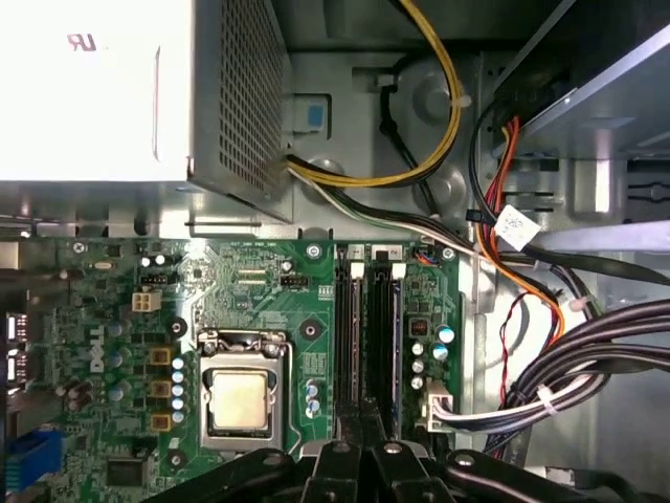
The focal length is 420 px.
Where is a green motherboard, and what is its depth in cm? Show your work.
Position in the image: (152, 330)
Edge pixels: (43, 369), (460, 369)
Apparent span = 460 - 43 = 417 px
Actual span: about 23.4 cm
Distance from the camera = focal length * actual span / apparent span = 420 * 23.4 / 417 = 23.6 cm
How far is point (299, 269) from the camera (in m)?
0.23
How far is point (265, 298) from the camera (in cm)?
22.9
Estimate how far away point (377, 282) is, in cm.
21.9
